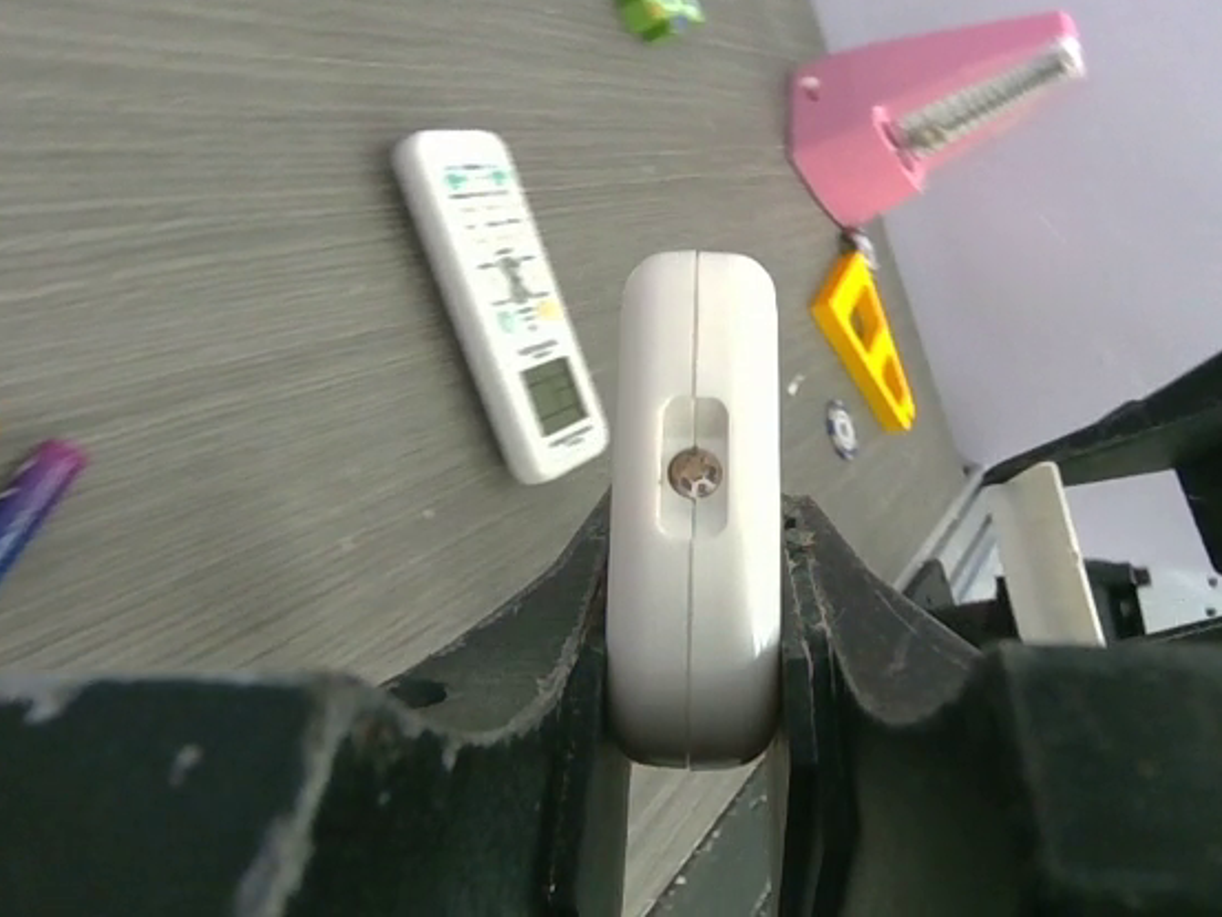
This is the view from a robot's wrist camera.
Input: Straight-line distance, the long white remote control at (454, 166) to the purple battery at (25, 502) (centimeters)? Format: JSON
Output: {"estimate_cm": 17.8}
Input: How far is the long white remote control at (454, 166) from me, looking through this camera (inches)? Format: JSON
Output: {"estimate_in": 13.5}
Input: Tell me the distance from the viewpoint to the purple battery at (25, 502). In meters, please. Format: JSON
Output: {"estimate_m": 0.209}
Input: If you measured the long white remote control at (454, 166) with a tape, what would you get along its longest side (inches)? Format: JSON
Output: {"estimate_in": 5.1}
